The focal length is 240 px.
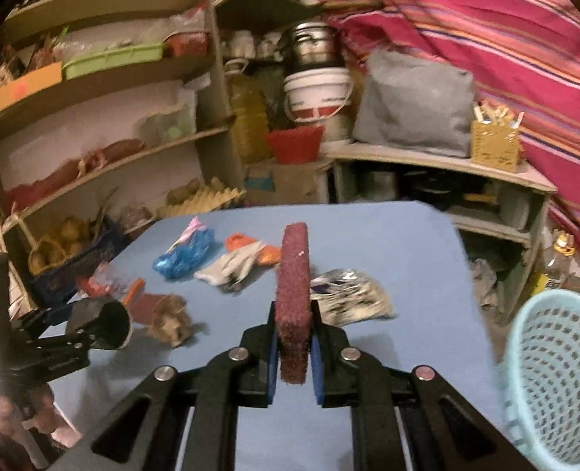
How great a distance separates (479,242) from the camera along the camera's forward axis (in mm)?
814

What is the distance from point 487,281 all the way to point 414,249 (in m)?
0.657

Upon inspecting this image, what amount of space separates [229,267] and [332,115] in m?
0.825

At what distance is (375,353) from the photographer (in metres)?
0.207

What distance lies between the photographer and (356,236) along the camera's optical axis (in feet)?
1.335

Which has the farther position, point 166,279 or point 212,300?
point 166,279

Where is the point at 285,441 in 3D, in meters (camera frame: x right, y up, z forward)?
(-0.004, -0.165, 0.144)

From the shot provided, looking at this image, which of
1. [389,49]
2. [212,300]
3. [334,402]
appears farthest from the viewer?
[389,49]

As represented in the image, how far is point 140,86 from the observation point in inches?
27.75

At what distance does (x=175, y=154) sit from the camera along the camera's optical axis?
942 millimetres

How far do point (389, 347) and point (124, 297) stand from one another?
39.0 cm

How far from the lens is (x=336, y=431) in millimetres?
146

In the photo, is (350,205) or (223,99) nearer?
(350,205)

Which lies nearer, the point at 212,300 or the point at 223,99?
the point at 212,300

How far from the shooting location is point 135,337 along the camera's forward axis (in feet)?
0.866

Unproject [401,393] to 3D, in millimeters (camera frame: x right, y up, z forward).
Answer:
(35, -49, 58)

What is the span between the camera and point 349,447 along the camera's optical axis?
0.428 feet

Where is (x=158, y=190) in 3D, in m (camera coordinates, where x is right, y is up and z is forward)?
(-0.552, 0.193, 0.910)

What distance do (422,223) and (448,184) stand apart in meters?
0.433

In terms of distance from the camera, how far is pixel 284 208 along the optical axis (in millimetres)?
545

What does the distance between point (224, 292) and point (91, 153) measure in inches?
26.25

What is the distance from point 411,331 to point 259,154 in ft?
3.167

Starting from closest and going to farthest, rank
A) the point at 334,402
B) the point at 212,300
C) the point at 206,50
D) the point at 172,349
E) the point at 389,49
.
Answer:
the point at 334,402, the point at 172,349, the point at 212,300, the point at 206,50, the point at 389,49
